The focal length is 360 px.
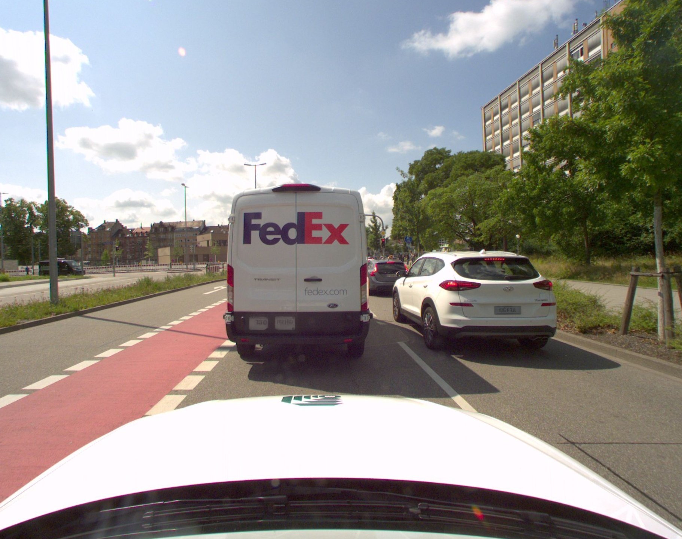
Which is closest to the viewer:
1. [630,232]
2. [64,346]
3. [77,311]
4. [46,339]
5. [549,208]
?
[64,346]

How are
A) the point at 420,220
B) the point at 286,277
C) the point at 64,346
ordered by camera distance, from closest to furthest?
1. the point at 286,277
2. the point at 64,346
3. the point at 420,220

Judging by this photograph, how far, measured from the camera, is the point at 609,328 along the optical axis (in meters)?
7.16

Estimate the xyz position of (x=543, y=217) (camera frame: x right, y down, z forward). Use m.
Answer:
(8.88, -2.32, 17.01)

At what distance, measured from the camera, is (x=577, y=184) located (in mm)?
6884

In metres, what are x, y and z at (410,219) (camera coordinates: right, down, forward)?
(3.62, -2.67, 19.95)

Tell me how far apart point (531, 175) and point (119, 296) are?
60.9ft

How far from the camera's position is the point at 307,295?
4833 mm

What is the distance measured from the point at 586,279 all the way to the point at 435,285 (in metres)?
13.6

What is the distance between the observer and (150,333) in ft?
23.9

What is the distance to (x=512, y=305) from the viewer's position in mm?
5710

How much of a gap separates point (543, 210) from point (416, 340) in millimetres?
13085

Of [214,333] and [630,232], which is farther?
[630,232]

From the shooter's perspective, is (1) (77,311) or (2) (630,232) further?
(2) (630,232)

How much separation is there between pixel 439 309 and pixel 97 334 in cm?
674

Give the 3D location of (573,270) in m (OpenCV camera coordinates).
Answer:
(10.70, -0.01, 18.10)

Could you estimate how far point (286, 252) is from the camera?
15.9ft

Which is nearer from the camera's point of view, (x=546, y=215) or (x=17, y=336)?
(x=17, y=336)

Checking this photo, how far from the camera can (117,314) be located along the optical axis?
9.83m

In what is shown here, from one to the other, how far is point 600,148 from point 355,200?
4.33 meters

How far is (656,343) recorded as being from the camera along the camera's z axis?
5778 mm

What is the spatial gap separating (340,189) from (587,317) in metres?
5.65

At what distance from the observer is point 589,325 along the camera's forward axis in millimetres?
7277
